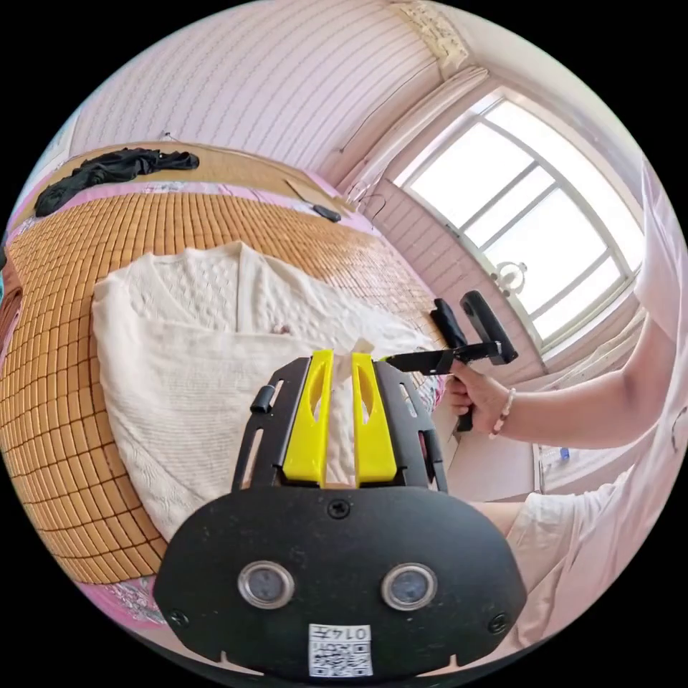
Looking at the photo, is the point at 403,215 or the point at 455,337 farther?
the point at 403,215

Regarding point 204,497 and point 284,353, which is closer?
point 204,497

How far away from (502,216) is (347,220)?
1376 millimetres

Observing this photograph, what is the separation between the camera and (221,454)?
0.19 meters

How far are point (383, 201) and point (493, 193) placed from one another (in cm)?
106.3

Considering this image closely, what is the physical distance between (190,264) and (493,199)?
2109 millimetres

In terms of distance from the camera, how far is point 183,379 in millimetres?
204

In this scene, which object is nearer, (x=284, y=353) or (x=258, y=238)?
(x=284, y=353)

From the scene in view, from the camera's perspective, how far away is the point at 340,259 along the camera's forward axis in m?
0.68

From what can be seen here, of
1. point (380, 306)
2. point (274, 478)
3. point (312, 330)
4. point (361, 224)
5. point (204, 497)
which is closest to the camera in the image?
point (274, 478)

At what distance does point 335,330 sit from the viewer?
0.44 meters

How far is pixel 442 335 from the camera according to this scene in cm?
87.4

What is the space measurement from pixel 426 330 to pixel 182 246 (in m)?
0.84

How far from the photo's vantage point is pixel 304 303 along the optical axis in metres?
0.44

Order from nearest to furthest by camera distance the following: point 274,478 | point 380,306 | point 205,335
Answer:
point 274,478 → point 205,335 → point 380,306

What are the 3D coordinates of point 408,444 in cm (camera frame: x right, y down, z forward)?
(2.3, 3.6, 7.0)

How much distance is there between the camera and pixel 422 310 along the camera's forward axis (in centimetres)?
88.9

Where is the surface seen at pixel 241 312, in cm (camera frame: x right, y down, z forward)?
(-19.1, -6.8, 32.7)

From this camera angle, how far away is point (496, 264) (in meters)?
1.32

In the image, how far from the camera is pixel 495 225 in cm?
123.6

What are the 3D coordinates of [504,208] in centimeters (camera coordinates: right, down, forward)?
(133.0, -120.3, 113.6)
